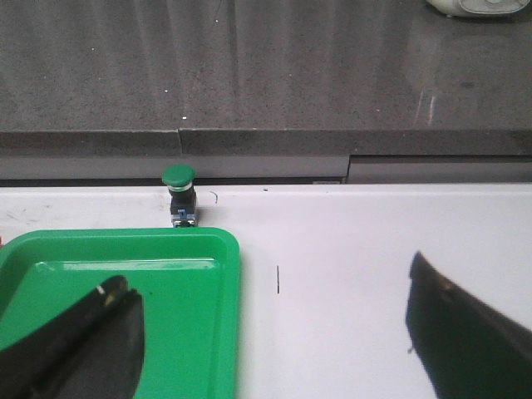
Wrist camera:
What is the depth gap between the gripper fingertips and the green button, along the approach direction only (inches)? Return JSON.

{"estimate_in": 14}

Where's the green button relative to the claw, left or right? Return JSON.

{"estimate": "left"}

